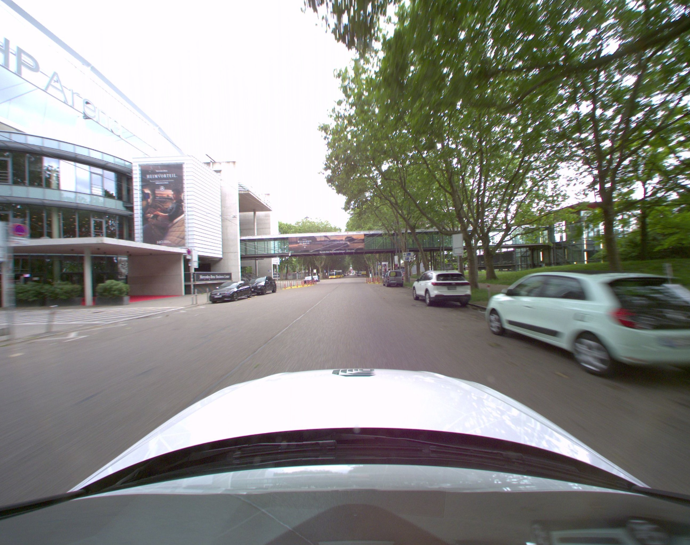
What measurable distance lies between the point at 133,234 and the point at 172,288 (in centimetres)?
854

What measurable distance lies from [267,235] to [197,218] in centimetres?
1326

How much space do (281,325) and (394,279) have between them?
20.6m

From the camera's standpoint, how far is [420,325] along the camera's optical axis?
7.43m

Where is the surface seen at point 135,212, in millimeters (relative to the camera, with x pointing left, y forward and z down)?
(22694, 27294, -6081)

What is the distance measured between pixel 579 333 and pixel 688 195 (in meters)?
24.7

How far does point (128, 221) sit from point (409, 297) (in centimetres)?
3193

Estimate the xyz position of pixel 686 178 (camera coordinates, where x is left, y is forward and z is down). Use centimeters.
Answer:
(-2406, 1846, -651)

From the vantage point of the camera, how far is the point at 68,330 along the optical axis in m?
9.77

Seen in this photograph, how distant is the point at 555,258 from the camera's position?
39.6 metres

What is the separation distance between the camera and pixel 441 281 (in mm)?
11233

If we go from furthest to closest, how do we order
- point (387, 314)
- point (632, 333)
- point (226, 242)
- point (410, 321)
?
1. point (226, 242)
2. point (387, 314)
3. point (410, 321)
4. point (632, 333)

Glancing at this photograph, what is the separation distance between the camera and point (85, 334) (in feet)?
28.6

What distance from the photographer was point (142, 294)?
26.1 m

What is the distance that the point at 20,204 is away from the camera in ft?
72.3

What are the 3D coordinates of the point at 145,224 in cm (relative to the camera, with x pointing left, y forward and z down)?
(2148, 2714, -477)

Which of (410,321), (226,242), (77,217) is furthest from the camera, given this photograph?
(226,242)

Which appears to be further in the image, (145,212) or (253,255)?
(253,255)

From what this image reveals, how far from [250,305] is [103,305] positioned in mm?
11926

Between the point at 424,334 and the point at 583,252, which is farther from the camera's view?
the point at 583,252

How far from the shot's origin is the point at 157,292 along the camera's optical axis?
2610 cm

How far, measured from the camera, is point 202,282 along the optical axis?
28.6m
